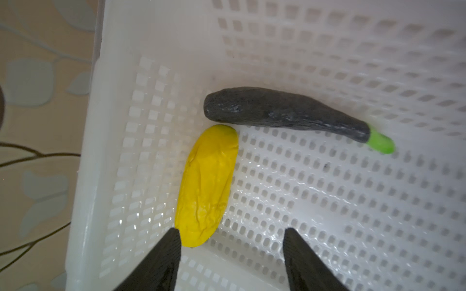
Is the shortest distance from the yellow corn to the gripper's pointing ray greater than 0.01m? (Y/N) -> Y
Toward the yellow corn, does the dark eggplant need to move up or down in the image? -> down
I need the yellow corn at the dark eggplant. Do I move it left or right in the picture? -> right
